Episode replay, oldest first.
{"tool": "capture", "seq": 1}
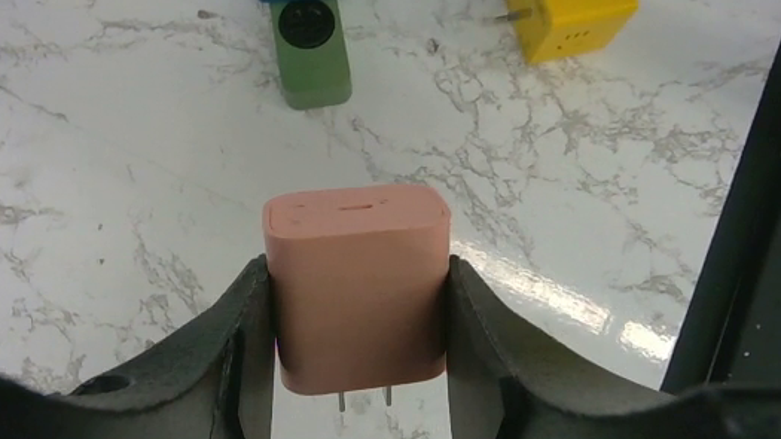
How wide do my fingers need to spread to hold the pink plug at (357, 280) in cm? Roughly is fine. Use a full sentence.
Measured across, the pink plug at (357, 280) comes to 4 cm.
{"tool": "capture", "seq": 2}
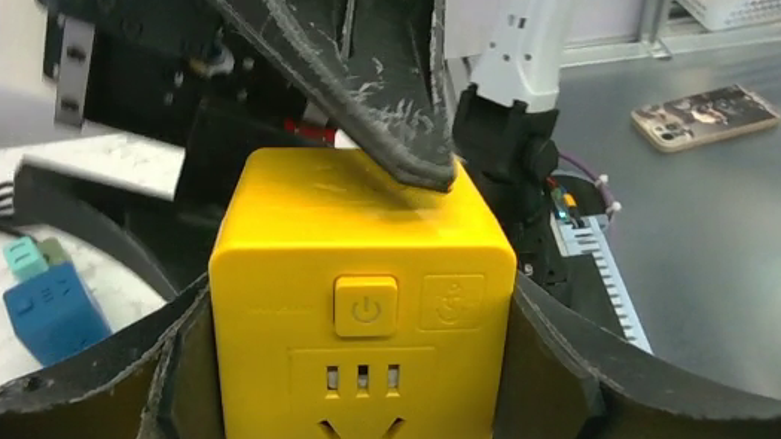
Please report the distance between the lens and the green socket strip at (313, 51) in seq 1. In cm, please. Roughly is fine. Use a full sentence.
The camera sees the green socket strip at (313, 51) in seq 1 at a depth of 38 cm.
